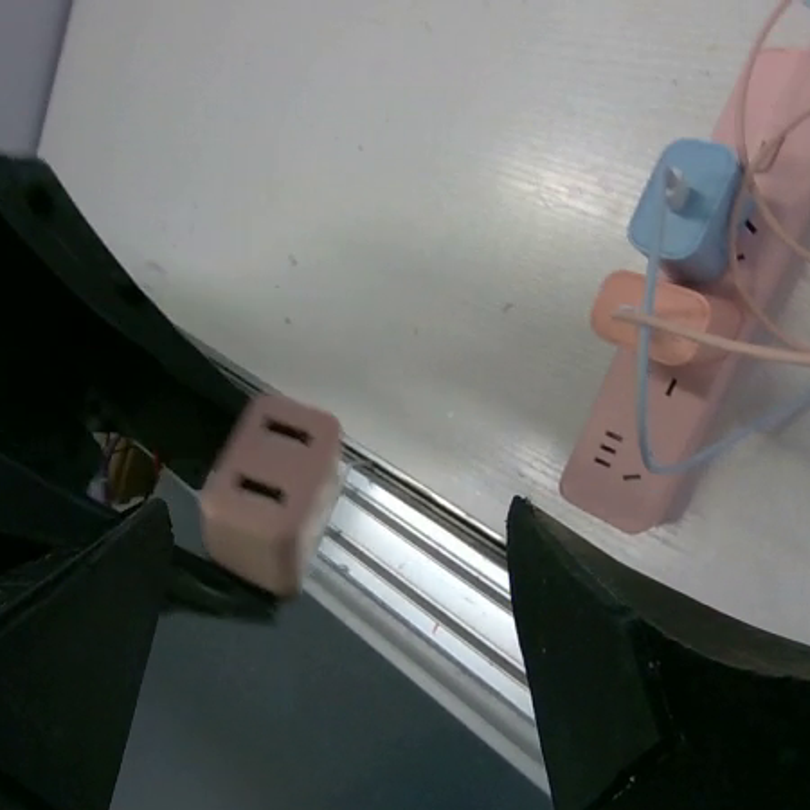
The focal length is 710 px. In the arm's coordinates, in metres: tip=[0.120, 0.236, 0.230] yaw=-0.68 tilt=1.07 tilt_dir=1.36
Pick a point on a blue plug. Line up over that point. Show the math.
Blue plug: pixel (699, 170)
Spot straight below the gripper: (649, 481)
Gap right in the image ≈ 0.033 m
Gap up in the image ≈ 0.112 m
Image right, in the arm's axes = (cos(yaw), sin(yaw)) = (cos(-0.68), sin(-0.68)) = (0.778, -0.629)
Image up, in the arm's axes = (-sin(yaw), cos(yaw)) = (0.629, 0.778)
Move = gap right · image right + gap up · image up = 0.033 · (0.778, -0.629) + 0.112 · (0.629, 0.778) = (0.096, 0.066) m
New position = tip + move = (0.120, 0.236) + (0.096, 0.066) = (0.216, 0.302) m
Length of the move = √(0.096² + 0.066²) = 0.116 m
Already lined up (within 0.02 m)? 0.116 ≥ 0.02, so no
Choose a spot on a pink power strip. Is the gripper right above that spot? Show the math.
Pink power strip: pixel (607, 481)
Spot straight below the gripper: (649, 481)
Gap right in the image ≈ -0.019 m
Gap up in the image ≈ -0.001 m
Image right, in the arm's axes = (cos(yaw), sin(yaw)) = (cos(-0.68), sin(-0.68)) = (0.778, -0.629)
Image up, in the arm's axes = (-sin(yaw), cos(yaw)) = (0.629, 0.778)
Move = gap right · image right + gap up · image up = -0.019 · (0.778, -0.629) + (-0.001) · (0.629, 0.778) = (-0.015, 0.011) m
New position = tip + move = (0.120, 0.236) + (-0.015, 0.011) = (0.105, 0.247) m
Length of the move = √((-0.015)² + 0.011²) = 0.019 m
Lined up (within 0.02 m)? 0.019 < 0.02, so yes
